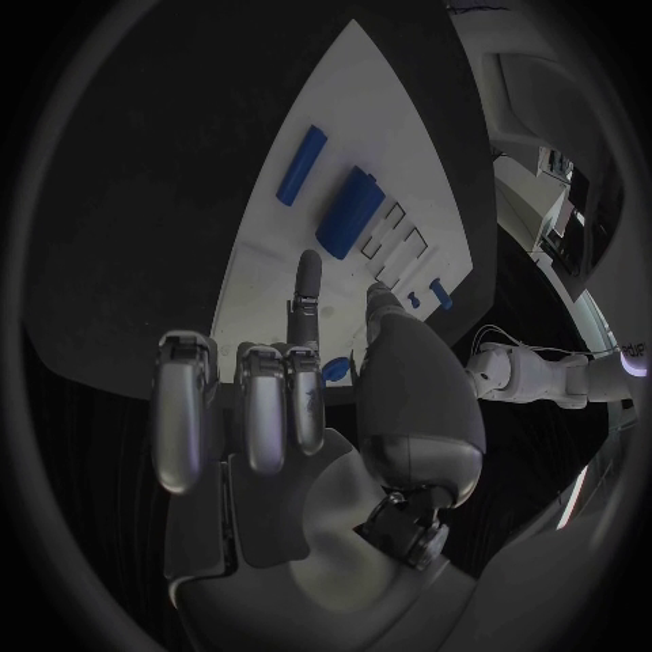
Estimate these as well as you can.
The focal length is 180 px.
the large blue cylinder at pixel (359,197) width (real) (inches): 1.1
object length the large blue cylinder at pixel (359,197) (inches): 2.4
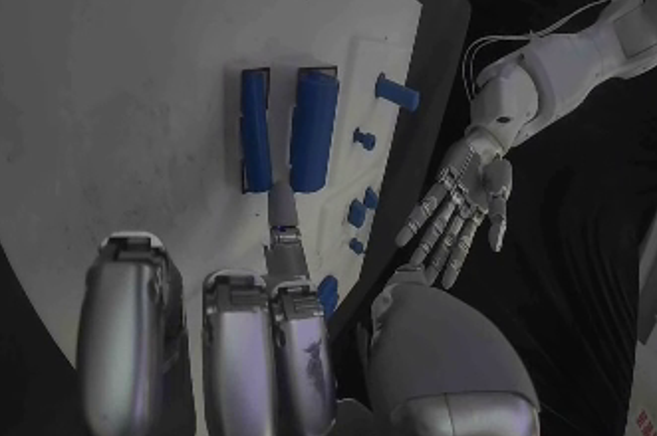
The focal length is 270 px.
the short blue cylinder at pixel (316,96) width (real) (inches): 1.0
